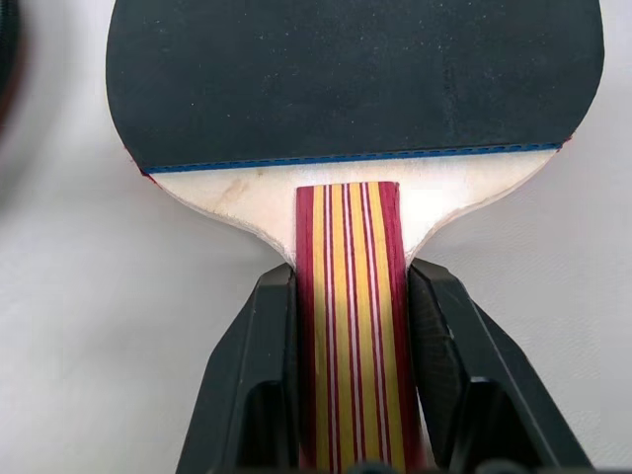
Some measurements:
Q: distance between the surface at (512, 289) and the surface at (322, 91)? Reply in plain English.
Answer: The 3D distance between the surface at (512, 289) and the surface at (322, 91) comes to 0.074 metres.
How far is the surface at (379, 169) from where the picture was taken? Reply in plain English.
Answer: The estimated depth of the surface at (379, 169) from the camera is 0.097 metres.
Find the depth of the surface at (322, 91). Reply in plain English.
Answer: Along the camera's viewing axis, the surface at (322, 91) is 0.103 metres out.
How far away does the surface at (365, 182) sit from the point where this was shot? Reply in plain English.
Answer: From the lens, the surface at (365, 182) is about 0.094 metres away.
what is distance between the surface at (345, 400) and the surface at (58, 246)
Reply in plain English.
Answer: The surface at (58, 246) lies at a distance from the surface at (345, 400) of about 0.093 metres.
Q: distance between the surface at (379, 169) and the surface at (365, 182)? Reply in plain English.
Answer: Going straight from the surface at (379, 169) to the surface at (365, 182) covers 0.006 metres.
